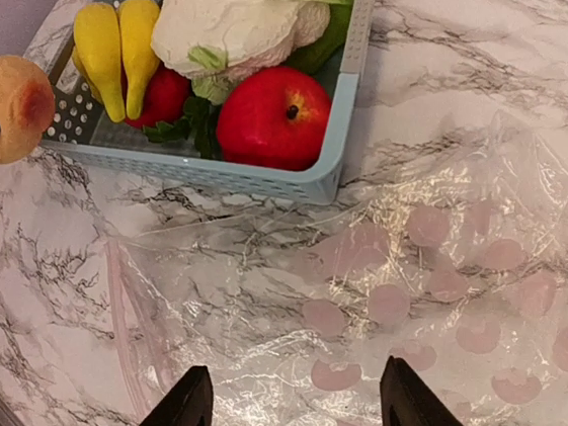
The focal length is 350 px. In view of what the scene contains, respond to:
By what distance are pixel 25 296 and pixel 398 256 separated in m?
0.389

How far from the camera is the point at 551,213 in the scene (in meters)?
0.199

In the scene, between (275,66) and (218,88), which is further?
(218,88)

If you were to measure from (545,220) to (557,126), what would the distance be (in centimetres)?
7.9

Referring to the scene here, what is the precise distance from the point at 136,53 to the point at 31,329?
31.3cm

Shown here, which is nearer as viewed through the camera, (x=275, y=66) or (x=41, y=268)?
(x=275, y=66)

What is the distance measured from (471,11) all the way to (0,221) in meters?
0.601

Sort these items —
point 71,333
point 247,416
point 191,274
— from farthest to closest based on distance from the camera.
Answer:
point 71,333 > point 191,274 > point 247,416

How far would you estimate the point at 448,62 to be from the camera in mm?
248

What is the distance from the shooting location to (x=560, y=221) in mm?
196

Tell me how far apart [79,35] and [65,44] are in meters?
0.103

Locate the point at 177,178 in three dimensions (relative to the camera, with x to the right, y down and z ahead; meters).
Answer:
(-0.086, -0.028, 0.273)

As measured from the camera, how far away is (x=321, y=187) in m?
0.197

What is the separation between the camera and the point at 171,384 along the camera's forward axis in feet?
0.807

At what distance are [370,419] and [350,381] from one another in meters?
0.031

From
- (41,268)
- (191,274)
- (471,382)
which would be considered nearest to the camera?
(471,382)

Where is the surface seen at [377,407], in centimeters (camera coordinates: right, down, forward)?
(6.2, 13.0, 20.4)

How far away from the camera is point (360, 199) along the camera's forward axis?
24.2cm

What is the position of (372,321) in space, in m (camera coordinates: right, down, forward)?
(0.058, 0.072, 0.220)

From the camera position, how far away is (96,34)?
0.655ft

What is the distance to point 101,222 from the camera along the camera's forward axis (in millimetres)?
304

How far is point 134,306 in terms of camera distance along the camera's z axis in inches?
10.70
